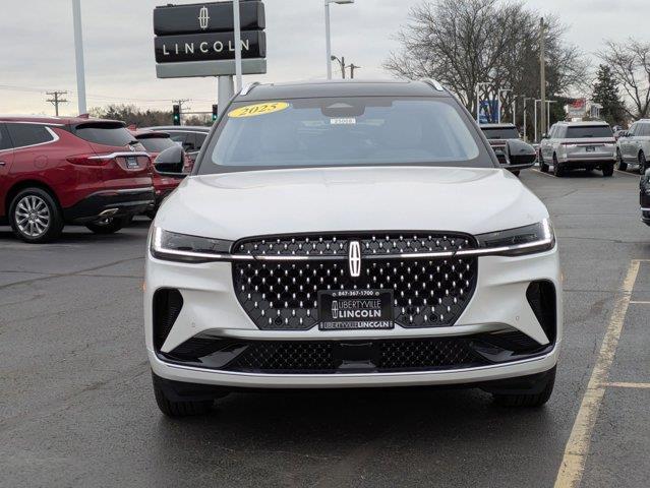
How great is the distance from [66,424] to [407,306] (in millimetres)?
1909

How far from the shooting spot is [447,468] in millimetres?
4055

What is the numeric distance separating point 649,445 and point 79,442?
258 cm

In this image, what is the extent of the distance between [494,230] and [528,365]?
1.97ft

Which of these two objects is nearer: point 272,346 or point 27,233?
point 272,346

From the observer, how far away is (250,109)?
5855 millimetres

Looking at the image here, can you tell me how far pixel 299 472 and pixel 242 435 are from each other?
1.95ft

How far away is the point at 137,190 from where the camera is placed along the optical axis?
14.1m

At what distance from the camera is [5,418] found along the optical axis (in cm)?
500

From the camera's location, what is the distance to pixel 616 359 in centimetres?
599

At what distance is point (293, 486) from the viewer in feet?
12.7

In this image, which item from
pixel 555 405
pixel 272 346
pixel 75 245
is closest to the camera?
pixel 272 346

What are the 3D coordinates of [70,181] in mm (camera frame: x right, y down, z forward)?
(-3558, -875, 13680)

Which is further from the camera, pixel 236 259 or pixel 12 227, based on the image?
pixel 12 227

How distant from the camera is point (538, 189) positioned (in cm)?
2592

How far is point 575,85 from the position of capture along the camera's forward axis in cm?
7338

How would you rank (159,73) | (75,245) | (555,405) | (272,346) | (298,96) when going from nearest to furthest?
(272,346) → (555,405) → (298,96) → (75,245) → (159,73)

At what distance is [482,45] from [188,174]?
192 ft

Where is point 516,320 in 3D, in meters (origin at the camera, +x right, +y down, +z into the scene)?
(0.80, 0.32, 4.11)

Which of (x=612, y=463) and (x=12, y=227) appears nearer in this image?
(x=612, y=463)

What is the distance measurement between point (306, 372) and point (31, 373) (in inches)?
103

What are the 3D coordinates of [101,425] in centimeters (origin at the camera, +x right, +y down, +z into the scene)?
(-110, 89, 480)

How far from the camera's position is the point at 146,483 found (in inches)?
156
